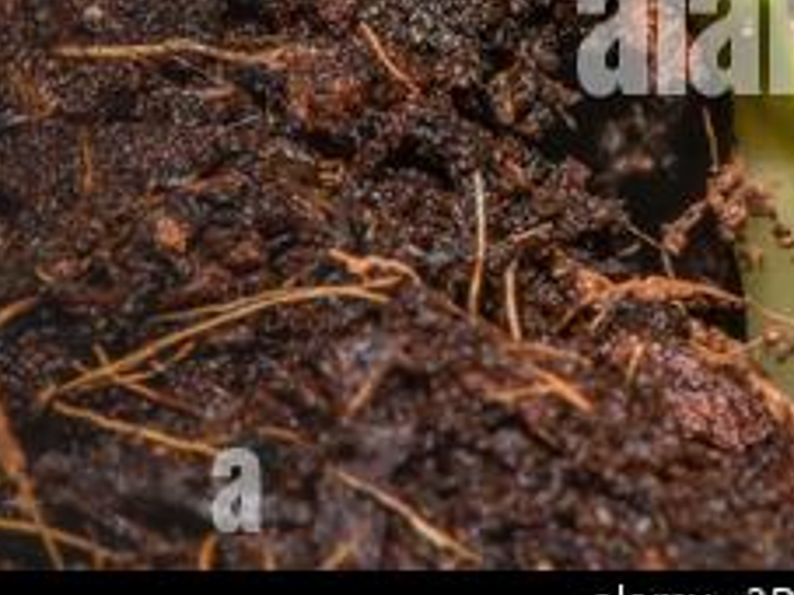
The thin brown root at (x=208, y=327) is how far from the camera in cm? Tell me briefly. 15.3 centimetres or so.
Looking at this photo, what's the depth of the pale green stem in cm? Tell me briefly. Roughly 16.6 centimetres from the viewpoint.
